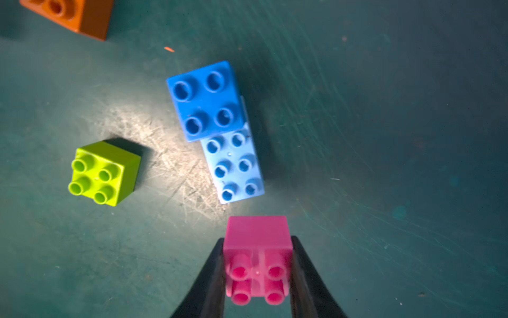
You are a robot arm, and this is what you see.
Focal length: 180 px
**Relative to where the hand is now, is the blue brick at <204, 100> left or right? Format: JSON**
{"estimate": "left"}

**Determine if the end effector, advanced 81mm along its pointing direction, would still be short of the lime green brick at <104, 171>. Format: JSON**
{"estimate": false}

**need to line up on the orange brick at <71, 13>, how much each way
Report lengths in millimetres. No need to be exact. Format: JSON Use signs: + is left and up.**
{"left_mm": 106, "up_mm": 109}

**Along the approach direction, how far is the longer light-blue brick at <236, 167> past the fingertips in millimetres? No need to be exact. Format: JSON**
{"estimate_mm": 41}

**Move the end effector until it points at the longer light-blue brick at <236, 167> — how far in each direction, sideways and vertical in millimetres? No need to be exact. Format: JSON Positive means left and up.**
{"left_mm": 16, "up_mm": 27}

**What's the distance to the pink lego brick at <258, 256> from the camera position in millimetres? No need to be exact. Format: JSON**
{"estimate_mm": 76}

